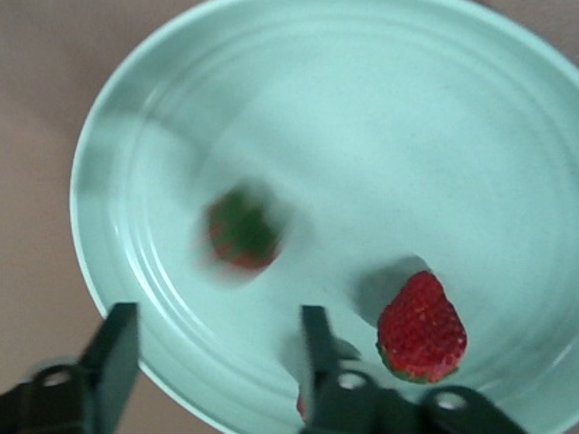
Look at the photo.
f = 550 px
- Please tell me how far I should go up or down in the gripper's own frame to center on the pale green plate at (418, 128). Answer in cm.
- 6.7 centimetres up
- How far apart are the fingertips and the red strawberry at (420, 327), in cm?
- 7.6 centimetres
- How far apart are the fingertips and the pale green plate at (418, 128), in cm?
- 9.8 centimetres
